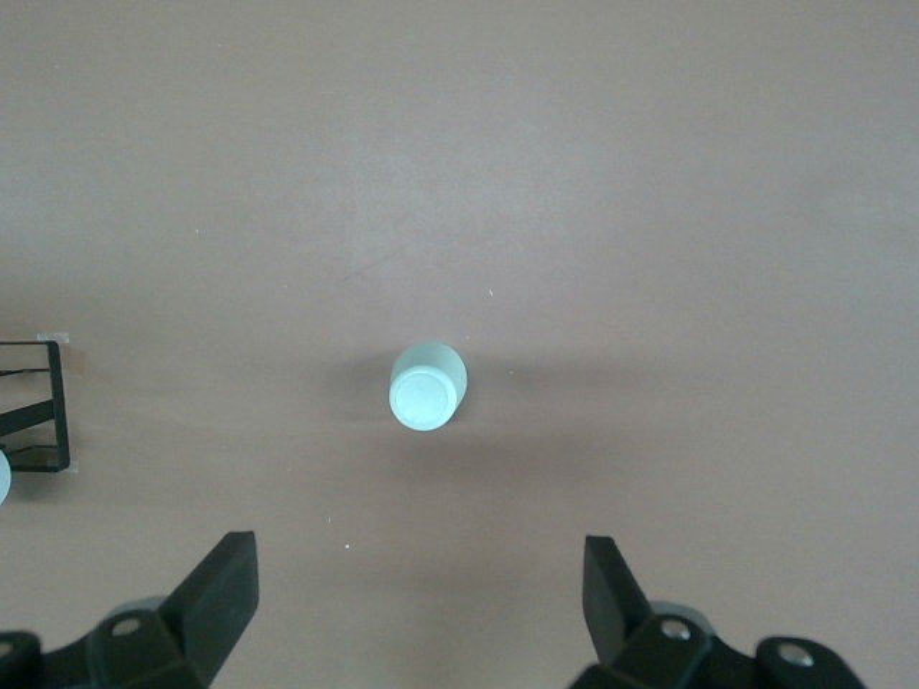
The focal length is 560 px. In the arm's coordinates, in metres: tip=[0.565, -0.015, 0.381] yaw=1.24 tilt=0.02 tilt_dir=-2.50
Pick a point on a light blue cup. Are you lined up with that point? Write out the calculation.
Light blue cup: pixel (428, 379)
Going straight down, the gripper lands at: (451, 379)
Gap right in the picture ≈ -0.019 m
Gap up in the picture ≈ 0.002 m
Picture right, in the arm's axes = (cos(yaw), sin(yaw)) = (cos(1.24), sin(1.24)) = (0.325, 0.946)
Picture up, in the arm's axes = (-sin(yaw), cos(yaw)) = (-0.946, 0.325)
Move = gap right * picture right + gap up * picture up = -0.019 * (0.325, 0.946) + 0.002 * (-0.946, 0.325) = (-0.008, -0.017) m
Goal = tip + move = (0.565, -0.015) + (-0.008, -0.017) = (0.557, -0.032) m
Distance to move = sqrt((-0.008)^2 + (-0.017)^2) = 0.019 m
Lined up (within 0.02 m)? 0.019 < 0.02, so yes
